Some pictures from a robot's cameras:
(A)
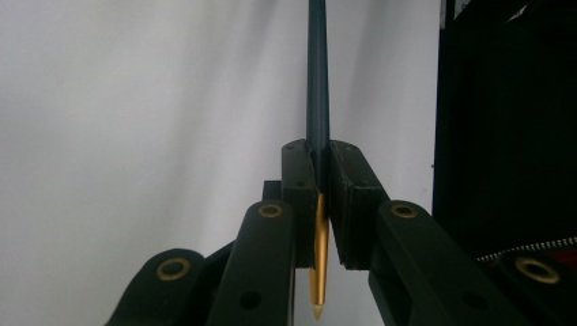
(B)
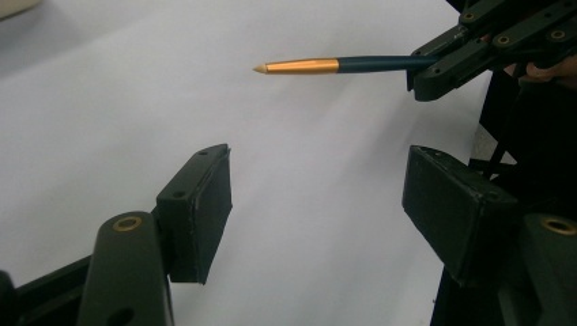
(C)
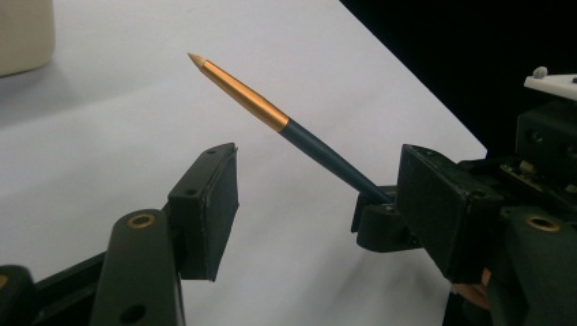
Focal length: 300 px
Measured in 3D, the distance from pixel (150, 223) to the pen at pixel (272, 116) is 56 millimetres.
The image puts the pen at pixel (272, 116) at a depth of 106 millimetres.
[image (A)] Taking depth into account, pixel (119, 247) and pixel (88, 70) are 96 millimetres apart.
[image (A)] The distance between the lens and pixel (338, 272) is 174 millimetres.
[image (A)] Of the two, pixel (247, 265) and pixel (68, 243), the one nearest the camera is pixel (247, 265).
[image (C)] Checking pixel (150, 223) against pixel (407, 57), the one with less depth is pixel (150, 223).
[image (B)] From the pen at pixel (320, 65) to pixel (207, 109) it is 91 millimetres.
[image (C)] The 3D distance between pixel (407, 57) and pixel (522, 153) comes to 413 millimetres.
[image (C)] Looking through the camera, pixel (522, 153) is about 172 millimetres away.
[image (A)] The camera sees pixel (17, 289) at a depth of 131 millimetres.
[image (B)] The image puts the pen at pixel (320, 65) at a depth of 132 millimetres.
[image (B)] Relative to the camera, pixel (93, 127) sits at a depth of 159 millimetres.
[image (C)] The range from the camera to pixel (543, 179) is 161 millimetres.
